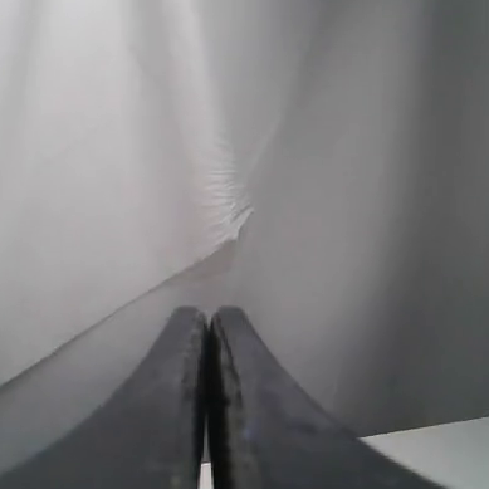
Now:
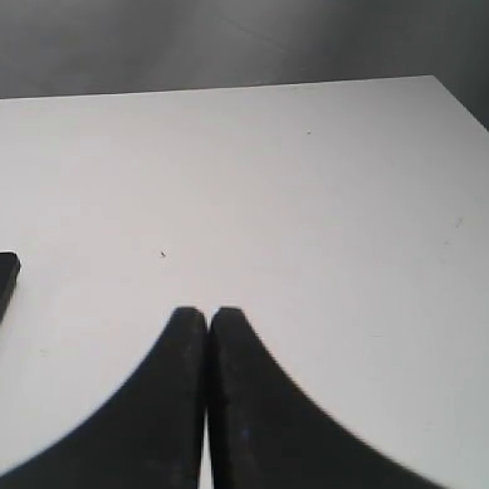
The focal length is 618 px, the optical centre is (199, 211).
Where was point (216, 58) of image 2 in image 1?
hidden
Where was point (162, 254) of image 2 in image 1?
out of view
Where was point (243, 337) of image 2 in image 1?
on the gripper
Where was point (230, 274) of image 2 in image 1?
out of view
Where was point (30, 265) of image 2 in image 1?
out of view
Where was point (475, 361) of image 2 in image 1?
out of view
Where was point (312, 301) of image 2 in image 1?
out of view
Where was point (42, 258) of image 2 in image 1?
out of view
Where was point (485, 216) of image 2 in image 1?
out of view
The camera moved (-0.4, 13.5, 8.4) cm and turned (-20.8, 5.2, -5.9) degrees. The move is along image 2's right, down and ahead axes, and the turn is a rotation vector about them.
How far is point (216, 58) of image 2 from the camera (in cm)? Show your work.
In image 1: hidden, so can't triangulate
Estimated depth ~ 84.7 cm
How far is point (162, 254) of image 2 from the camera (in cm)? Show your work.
In image 1: out of view, so can't triangulate
Estimated depth ~ 41.5 cm
